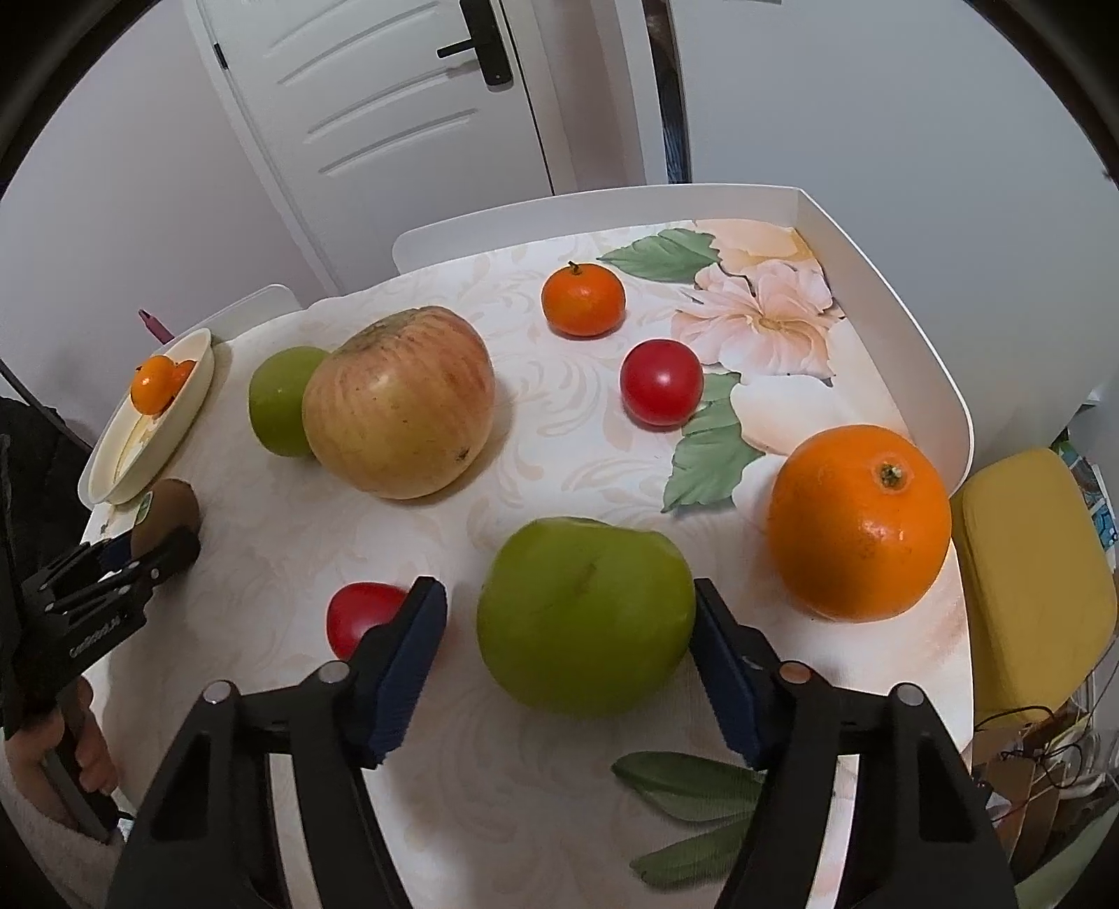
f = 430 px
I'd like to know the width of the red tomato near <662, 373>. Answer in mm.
I'd estimate 30 mm.
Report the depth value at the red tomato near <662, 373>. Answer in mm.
Maybe 142 mm.
